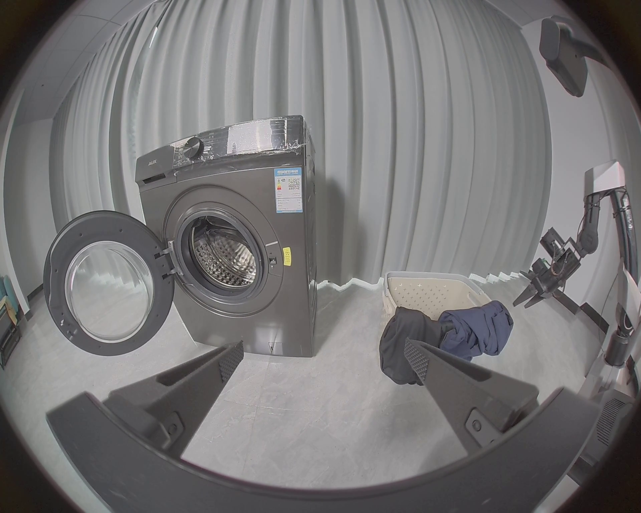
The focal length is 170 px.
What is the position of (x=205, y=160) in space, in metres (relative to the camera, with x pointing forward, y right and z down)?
(0.368, -0.301, -0.249)

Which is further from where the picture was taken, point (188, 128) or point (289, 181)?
point (188, 128)

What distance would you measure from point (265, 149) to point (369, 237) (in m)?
0.851

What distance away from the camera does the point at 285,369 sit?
0.626 m

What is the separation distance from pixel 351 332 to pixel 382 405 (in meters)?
0.377

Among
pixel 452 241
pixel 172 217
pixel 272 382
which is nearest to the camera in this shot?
pixel 172 217

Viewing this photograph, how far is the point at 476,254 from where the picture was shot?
107.3cm

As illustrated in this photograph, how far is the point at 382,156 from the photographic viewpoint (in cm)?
85.1

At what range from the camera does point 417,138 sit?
78.1 centimetres

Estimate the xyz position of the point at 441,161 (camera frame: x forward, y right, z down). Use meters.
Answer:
(0.841, 0.734, -0.576)

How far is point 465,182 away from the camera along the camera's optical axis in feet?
2.857

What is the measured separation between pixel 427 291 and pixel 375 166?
716 millimetres

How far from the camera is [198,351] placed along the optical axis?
2.148 ft

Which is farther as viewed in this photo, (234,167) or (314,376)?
(314,376)

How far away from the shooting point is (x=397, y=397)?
1.615ft

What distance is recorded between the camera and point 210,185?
1.333 feet

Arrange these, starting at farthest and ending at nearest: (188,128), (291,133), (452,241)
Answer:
1. (452,241)
2. (188,128)
3. (291,133)

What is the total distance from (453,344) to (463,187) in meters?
1.031

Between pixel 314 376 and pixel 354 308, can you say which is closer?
pixel 314 376

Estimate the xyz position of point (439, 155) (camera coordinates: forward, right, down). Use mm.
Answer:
(835, 725, -611)

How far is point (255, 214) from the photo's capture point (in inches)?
17.26

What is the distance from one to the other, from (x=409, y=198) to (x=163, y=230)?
120.0 centimetres

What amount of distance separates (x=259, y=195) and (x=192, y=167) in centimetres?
21.9
